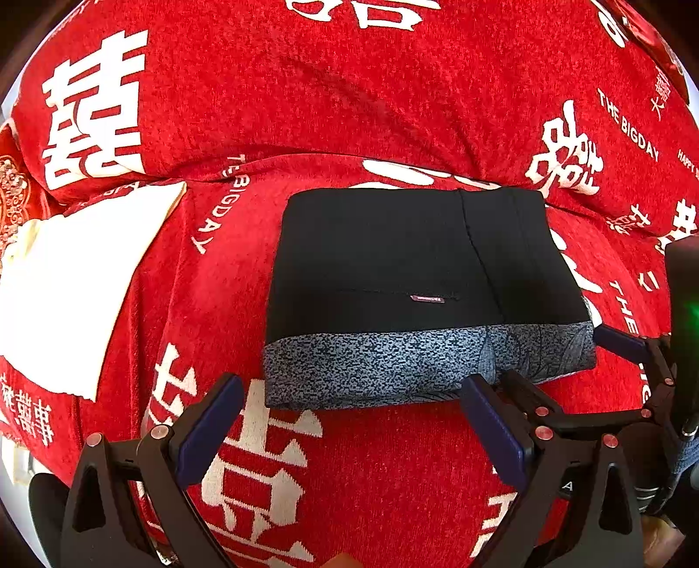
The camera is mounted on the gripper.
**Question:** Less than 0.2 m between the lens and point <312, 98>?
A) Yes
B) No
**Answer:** B) No

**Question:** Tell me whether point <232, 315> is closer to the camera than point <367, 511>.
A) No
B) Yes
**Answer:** A) No

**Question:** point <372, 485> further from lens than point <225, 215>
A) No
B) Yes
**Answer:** A) No

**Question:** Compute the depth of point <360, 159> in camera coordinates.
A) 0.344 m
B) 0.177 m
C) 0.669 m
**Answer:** A) 0.344 m

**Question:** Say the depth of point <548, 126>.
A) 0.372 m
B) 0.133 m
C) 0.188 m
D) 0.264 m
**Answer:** D) 0.264 m

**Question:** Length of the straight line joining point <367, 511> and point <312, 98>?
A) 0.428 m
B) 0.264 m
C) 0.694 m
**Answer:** A) 0.428 m

